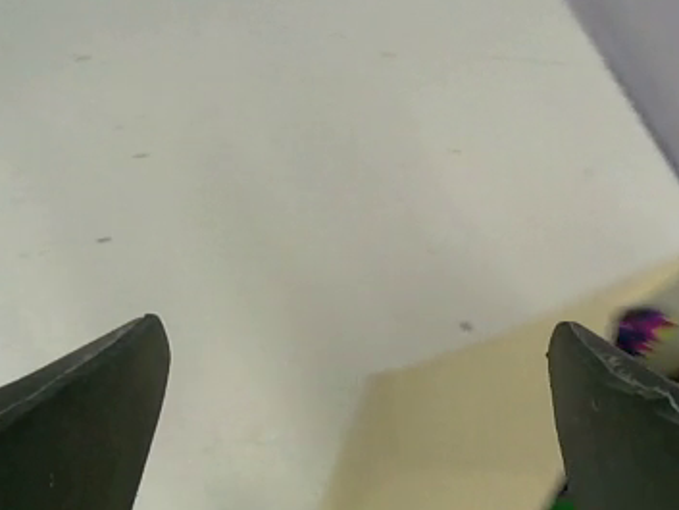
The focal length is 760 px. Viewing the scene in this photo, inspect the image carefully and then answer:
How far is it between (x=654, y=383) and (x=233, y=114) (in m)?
0.440

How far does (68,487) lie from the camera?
0.349ft

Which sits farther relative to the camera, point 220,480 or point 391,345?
point 391,345

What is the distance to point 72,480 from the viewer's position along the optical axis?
0.353 feet

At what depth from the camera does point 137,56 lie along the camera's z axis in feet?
1.691

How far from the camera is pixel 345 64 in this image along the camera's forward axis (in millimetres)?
546

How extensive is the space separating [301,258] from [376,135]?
108 mm

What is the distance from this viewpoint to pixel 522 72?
1.886ft

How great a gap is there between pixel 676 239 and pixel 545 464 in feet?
1.340

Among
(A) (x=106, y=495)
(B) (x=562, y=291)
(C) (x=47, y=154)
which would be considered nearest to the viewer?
(A) (x=106, y=495)

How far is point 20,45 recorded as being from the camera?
502 mm

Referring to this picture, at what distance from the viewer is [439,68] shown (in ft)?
1.840

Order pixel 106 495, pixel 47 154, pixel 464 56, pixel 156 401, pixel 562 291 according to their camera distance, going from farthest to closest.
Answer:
pixel 464 56, pixel 562 291, pixel 47 154, pixel 156 401, pixel 106 495

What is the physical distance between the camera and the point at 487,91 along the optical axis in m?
0.563

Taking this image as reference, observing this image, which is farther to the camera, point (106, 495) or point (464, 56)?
point (464, 56)

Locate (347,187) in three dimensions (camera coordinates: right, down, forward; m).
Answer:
(0.006, -0.046, 0.515)

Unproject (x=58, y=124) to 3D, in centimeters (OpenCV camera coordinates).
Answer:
(-17.8, -8.3, 49.0)

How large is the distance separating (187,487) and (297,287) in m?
0.136

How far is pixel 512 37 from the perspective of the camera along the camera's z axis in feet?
1.916

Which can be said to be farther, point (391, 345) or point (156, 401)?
point (391, 345)

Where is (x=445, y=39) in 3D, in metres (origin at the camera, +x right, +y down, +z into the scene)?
(0.081, -0.164, 0.571)

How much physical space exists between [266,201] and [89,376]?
390mm

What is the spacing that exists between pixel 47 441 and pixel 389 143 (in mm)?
450
